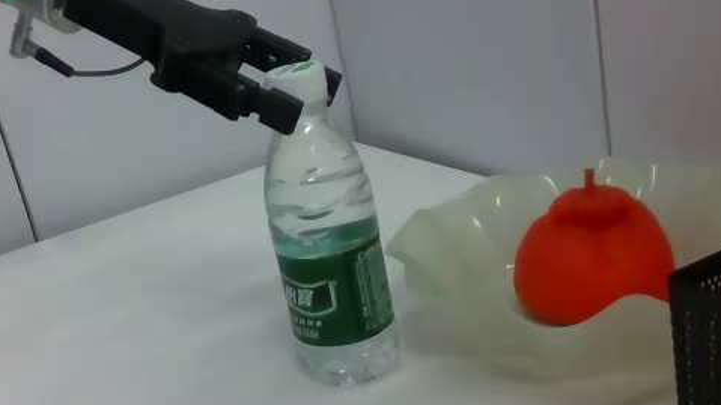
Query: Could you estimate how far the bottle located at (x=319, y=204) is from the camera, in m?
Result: Approx. 0.473 metres
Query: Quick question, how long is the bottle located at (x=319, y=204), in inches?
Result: Approx. 7.1 inches
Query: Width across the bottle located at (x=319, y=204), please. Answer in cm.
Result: Approx. 5.7 centimetres
